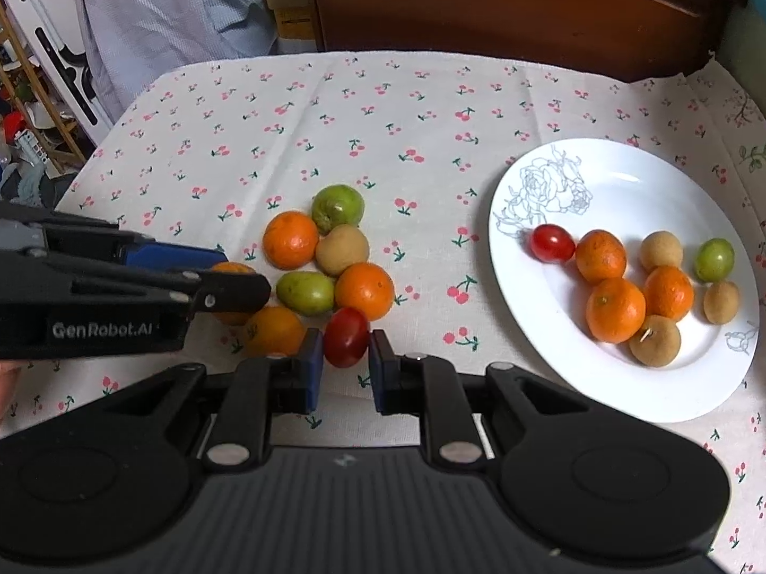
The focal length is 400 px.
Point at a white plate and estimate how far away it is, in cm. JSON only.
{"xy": [586, 184], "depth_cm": 23.4}
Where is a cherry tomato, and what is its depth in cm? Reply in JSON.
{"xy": [347, 330], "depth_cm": 14.4}
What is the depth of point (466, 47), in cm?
37.6
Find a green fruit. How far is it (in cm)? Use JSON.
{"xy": [338, 203], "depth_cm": 22.3}
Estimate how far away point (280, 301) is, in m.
0.217
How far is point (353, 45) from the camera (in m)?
0.433
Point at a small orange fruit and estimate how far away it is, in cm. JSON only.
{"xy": [615, 311], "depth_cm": 15.5}
